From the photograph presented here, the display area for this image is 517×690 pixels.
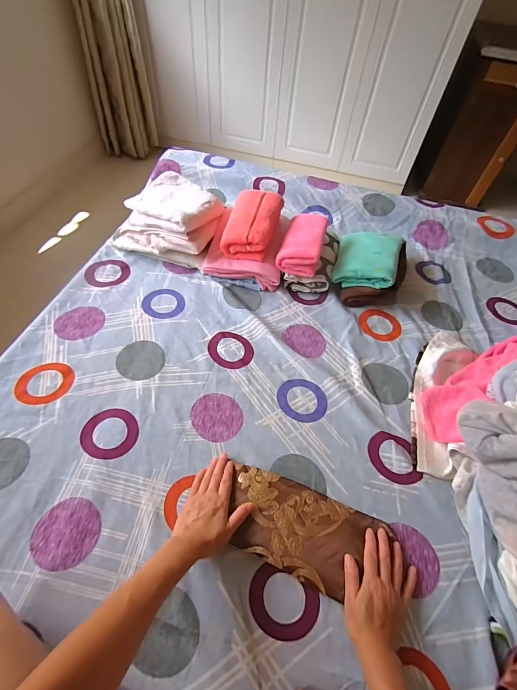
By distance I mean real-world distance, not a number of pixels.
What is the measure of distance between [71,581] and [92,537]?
0.179 feet

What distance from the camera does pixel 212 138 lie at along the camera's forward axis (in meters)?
1.75

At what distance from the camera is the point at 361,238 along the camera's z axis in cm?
85.1

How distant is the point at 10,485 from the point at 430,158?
6.610 ft

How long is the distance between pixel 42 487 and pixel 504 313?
39.69 inches

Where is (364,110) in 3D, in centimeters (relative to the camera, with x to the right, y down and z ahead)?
(47.1, -103.8, 150.2)

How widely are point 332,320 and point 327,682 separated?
586mm

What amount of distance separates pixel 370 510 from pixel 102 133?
6.613 feet

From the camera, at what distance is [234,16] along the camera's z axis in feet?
4.54

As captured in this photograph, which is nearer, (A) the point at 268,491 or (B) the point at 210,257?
(A) the point at 268,491

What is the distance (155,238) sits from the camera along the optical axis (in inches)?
30.65

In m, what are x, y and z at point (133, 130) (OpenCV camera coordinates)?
(-0.628, -1.080, 1.706)

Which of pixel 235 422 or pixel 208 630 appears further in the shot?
pixel 235 422

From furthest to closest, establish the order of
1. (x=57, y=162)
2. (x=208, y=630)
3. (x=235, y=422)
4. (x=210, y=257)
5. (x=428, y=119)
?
(x=57, y=162) → (x=428, y=119) → (x=210, y=257) → (x=235, y=422) → (x=208, y=630)

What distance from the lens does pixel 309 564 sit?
0.48 meters

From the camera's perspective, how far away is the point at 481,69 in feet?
4.38

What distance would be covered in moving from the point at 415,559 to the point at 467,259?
0.75m

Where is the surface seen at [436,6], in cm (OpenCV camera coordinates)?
(62.3, -118.5, 118.7)

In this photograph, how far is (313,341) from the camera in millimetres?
729

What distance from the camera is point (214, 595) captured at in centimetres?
46.1

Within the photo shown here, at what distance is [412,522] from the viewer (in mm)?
533

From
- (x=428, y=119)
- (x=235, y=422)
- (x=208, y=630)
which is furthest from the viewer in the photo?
(x=428, y=119)

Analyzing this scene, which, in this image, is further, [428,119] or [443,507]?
[428,119]
